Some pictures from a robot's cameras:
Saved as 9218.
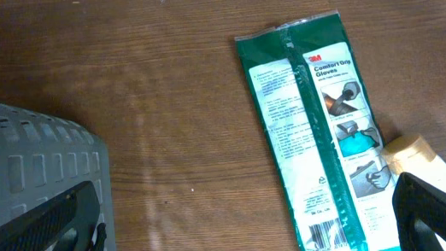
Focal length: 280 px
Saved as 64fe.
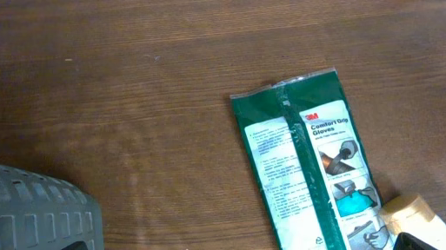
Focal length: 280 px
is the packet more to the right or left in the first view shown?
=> Right
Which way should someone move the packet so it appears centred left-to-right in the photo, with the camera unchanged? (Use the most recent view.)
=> Left
